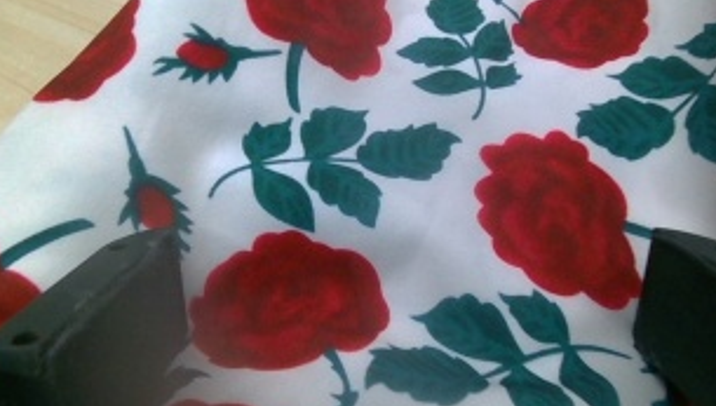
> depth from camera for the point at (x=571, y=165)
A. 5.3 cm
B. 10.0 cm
B
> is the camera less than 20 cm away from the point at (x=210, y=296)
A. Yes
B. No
A
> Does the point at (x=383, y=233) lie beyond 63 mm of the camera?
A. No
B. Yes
B
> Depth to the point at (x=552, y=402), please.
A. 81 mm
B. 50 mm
A
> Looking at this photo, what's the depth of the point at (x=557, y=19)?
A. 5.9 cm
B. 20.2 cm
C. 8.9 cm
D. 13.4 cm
D
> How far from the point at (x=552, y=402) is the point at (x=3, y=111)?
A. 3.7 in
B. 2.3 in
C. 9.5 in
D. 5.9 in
D
